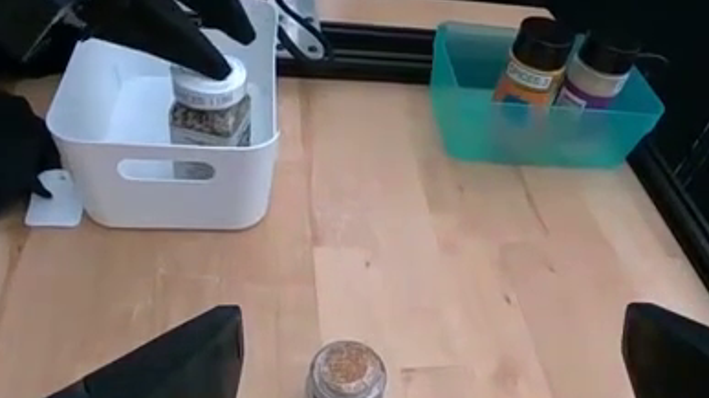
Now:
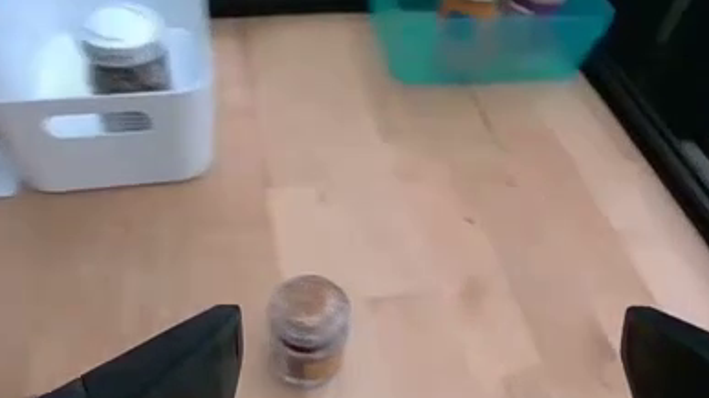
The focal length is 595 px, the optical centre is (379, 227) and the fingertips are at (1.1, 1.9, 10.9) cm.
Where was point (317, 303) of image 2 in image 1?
[356, 370]
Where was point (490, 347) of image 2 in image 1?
out of view
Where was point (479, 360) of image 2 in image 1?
out of view
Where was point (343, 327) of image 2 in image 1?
[377, 396]
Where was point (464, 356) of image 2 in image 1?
out of view
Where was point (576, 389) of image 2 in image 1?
out of view
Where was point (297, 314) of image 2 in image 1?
[336, 379]
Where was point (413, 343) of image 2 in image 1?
out of view
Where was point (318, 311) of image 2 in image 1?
[356, 378]
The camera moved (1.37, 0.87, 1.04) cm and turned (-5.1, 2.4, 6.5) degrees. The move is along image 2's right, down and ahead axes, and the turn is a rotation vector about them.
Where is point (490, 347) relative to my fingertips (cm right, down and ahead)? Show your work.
In image 1: out of view, so can't triangulate
Depth ≈ 35.2 cm
Right of the camera = (x - centre x) * depth / focal length = (490 - 379) * 35.2 / 595 = 6.6 cm
Down from the camera = (y - centre y) * depth / focal length = (347 - 227) * 35.2 / 595 = 7.1 cm
From the fingertips = (right, down, depth) - fingertips = (6.6, 7.1, 35.2) - (1.1, 1.9, 10.9) = (5.5, 5.2, 24.3) cm
Would the fingertips close on that exact spot? no
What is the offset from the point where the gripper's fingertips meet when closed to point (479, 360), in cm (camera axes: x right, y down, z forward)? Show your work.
In image 1: out of view, so can't triangulate
Depth ≈ 34.6 cm
Right of the camera = (x - centre x) * depth / focal length = (479 - 379) * 34.6 / 595 = 5.8 cm
Down from the camera = (y - centre y) * depth / focal length = (360 - 227) * 34.6 / 595 = 7.7 cm
From the fingertips = (right, down, depth) - fingertips = (5.8, 7.7, 34.6) - (1.1, 1.9, 10.9) = (4.7, 5.8, 23.7) cm
Would the fingertips close on that exact spot? no
